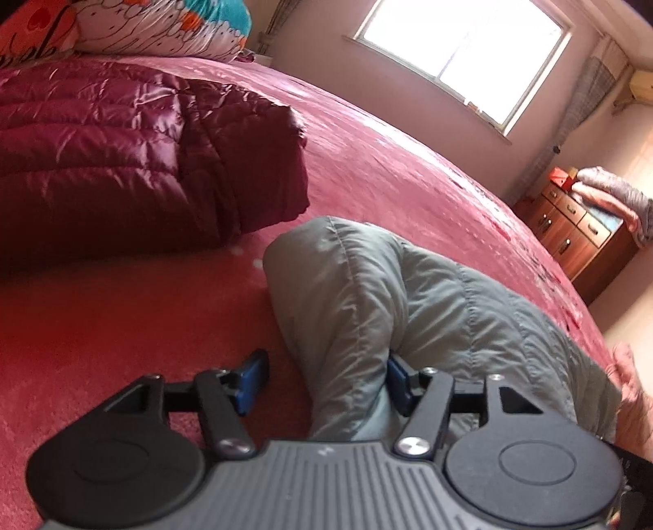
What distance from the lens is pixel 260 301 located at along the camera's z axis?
0.576 feet

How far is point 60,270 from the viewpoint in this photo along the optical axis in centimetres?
11.8

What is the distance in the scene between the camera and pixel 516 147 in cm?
178.7

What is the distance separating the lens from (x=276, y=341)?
161mm

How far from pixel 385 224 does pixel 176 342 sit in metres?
0.25

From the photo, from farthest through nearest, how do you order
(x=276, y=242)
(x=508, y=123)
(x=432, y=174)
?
(x=508, y=123) → (x=432, y=174) → (x=276, y=242)

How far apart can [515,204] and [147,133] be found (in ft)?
8.34

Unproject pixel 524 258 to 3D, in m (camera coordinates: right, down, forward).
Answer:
(0.414, -0.065, 0.534)

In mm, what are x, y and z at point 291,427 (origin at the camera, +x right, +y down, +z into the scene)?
(-14, 63, 130)

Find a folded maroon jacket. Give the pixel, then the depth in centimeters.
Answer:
(135, 159), 12.5 centimeters

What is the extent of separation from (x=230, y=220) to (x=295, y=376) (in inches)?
3.75

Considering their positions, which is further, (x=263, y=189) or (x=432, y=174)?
(x=432, y=174)

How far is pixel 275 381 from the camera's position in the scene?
0.472ft

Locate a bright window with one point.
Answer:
[461, 57]

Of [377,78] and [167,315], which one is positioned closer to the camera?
[167,315]

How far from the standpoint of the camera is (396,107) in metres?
1.87

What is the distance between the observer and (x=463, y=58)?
1541mm

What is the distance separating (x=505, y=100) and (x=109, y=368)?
2.51 m

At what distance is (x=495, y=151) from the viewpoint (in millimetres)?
1857
